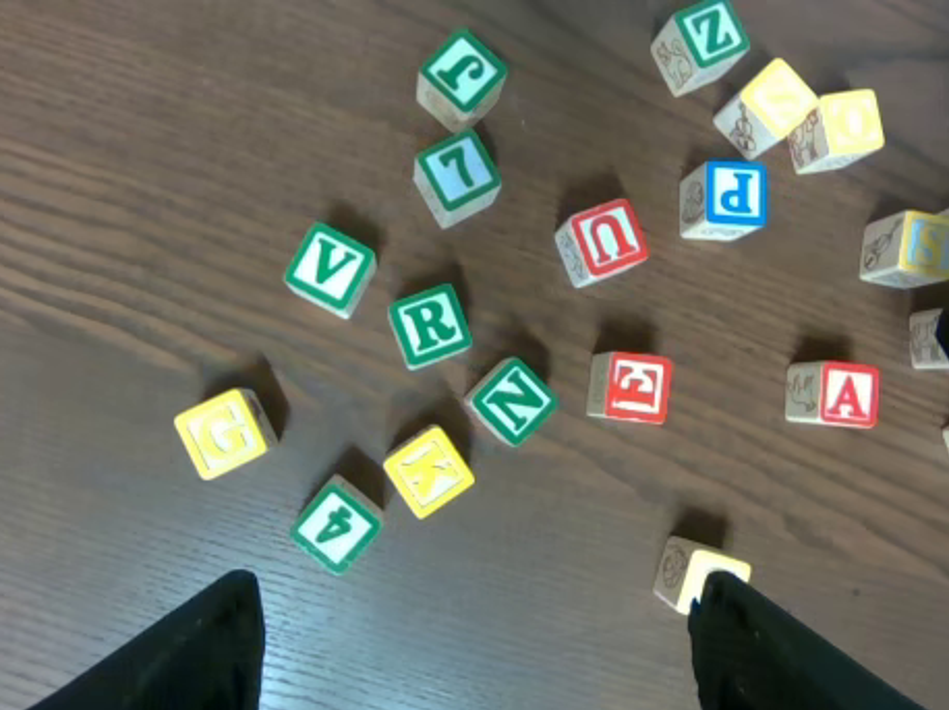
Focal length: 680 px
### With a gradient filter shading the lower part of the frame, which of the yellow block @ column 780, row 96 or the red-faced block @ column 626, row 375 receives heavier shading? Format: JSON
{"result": "the red-faced block"}

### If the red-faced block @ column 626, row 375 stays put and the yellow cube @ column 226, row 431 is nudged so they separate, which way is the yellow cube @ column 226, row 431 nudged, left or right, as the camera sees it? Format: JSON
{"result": "left"}

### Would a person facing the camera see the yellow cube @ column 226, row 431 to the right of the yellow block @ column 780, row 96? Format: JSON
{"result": "yes"}

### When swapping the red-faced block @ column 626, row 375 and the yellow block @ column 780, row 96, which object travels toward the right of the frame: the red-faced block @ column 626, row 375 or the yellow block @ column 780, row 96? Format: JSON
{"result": "the red-faced block"}

